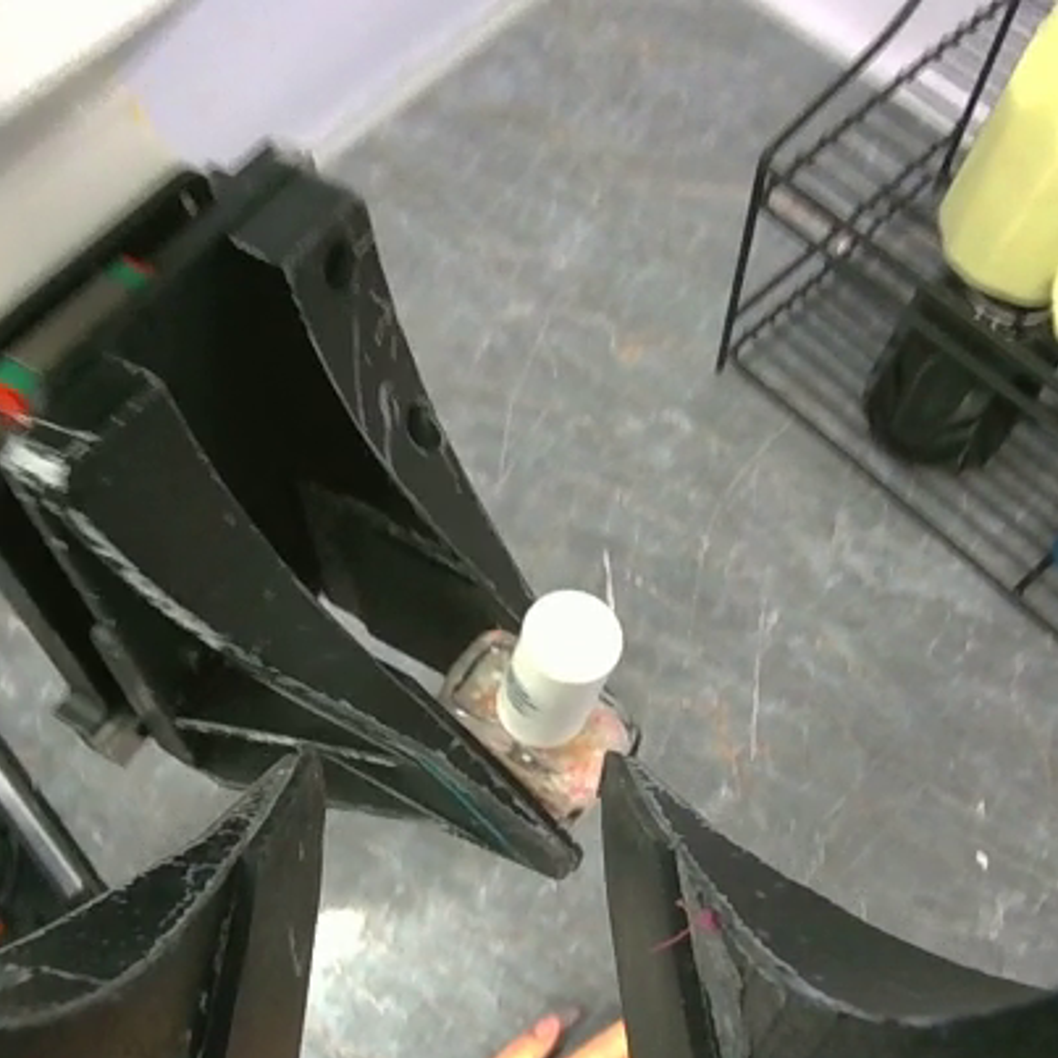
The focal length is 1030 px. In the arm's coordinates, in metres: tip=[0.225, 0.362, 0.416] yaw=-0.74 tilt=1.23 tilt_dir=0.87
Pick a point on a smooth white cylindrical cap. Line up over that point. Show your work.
Smooth white cylindrical cap: at (565, 657)
Spot straight below the gripper: (490, 826)
Offset right in the picture ≈ 0.015 m
Offset up in the picture ≈ 0.018 m
Picture right, in the arm's axes = (cos(yaw), sin(yaw)) = (cos(-0.74), sin(-0.74)) = (0.738, -0.674)
Picture up, in the arm's axes = (-sin(yaw), cos(yaw)) = (0.674, 0.738)
Move = offset right × picture right + offset up × picture up = 0.015 × (0.738, -0.674) + 0.018 × (0.674, 0.738) = (0.023, 0.003) m
Goal = tip + move = (0.225, 0.362) + (0.023, 0.003) = (0.248, 0.365) m
Distance to move = √(0.023² + 0.003²) = 0.023 m
Already lined up (within 0.02 m)? 0.023 ≥ 0.02, so no
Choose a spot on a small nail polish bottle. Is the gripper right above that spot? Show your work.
Small nail polish bottle: at (523, 694)
Spot straight below the gripper: (490, 826)
Offset right in the picture ≈ 0.008 m
Offset up in the picture ≈ 0.017 m
Picture right, in the arm's axes = (cos(yaw), sin(yaw)) = (cos(-0.74), sin(-0.74)) = (0.738, -0.674)
Picture up, in the arm's axes = (-sin(yaw), cos(yaw)) = (0.674, 0.738)
Move = offset right × picture right + offset up × picture up = 0.008 × (0.738, -0.674) + 0.017 × (0.674, 0.738) = (0.017, 0.007) m
Goal = tip + move = (0.225, 0.362) + (0.017, 0.007) = (0.242, 0.369) m
Distance to move = √(0.017² + 0.007²) = 0.018 m
Lined up (within 0.02 m)? 0.018 < 0.02, so yes
